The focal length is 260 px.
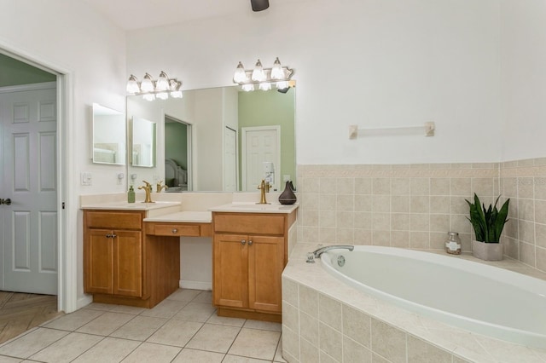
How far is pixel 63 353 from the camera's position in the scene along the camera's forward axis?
5.42ft

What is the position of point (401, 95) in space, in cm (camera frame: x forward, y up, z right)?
(224, 73, 109)

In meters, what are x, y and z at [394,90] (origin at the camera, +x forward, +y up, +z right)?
(2.25, 0.77, 1.04)

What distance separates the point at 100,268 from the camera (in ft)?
7.49

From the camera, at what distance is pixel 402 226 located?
2227mm

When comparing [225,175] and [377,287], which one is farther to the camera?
[225,175]

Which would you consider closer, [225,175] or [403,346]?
[403,346]

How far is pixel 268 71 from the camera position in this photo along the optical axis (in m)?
2.48

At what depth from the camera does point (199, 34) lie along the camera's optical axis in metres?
2.68

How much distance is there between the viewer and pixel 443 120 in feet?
7.09

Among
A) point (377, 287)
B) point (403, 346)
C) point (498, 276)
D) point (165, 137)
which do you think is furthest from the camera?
point (165, 137)

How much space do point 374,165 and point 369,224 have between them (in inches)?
20.1

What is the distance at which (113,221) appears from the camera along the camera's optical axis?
2271mm

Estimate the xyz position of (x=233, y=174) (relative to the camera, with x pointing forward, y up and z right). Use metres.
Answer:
(2.58, 0.07, -0.39)

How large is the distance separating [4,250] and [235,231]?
248 cm

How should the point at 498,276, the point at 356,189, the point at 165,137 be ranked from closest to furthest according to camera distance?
1. the point at 498,276
2. the point at 356,189
3. the point at 165,137

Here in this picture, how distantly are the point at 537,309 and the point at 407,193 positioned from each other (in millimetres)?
1069

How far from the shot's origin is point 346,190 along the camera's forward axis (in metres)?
2.32

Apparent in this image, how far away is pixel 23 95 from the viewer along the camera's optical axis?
2607 mm

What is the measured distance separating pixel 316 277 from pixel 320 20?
7.18 feet

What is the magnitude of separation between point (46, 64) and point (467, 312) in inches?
133

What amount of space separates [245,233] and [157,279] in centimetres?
102
